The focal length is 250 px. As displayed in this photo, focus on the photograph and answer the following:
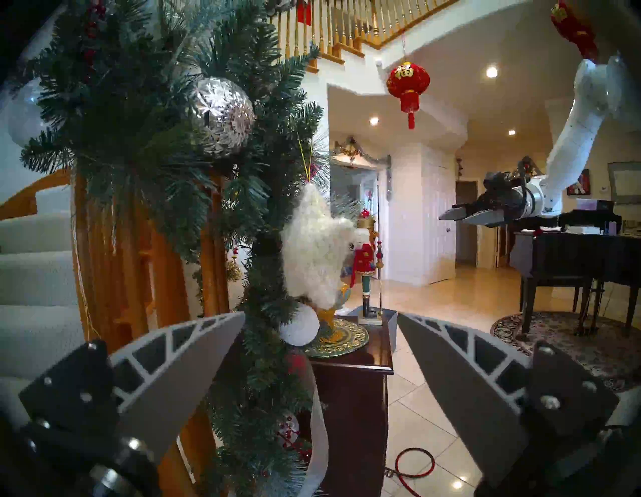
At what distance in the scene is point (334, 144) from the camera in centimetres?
364.0

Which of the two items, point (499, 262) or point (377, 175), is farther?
point (499, 262)

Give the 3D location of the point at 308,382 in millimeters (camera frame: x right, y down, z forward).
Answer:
(-19, 226, 397)

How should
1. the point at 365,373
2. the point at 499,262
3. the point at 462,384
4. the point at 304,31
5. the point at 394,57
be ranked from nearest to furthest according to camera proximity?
the point at 462,384 < the point at 365,373 < the point at 304,31 < the point at 394,57 < the point at 499,262

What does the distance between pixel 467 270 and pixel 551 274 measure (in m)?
3.947

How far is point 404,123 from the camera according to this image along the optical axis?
10.423ft

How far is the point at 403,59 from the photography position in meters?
2.213

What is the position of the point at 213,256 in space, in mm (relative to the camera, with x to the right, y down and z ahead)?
(-156, 10, 349)

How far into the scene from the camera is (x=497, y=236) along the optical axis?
482.9 centimetres

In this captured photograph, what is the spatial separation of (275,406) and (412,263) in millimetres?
4041

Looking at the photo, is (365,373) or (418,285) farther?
(418,285)

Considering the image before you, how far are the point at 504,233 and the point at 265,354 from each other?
6.276 m

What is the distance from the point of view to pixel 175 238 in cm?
23.7

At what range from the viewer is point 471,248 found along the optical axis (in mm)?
5229

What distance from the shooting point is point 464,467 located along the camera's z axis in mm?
819

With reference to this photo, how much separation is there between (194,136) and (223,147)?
30mm

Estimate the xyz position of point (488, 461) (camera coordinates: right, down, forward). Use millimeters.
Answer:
(48, 60, 53)

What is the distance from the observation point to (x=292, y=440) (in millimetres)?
421

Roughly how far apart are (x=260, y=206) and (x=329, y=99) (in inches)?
105.79

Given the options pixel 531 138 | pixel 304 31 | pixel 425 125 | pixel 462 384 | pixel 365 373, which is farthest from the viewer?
pixel 531 138

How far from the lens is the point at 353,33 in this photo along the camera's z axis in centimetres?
238.8

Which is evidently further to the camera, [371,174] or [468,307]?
[371,174]

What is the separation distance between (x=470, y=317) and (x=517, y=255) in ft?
2.972
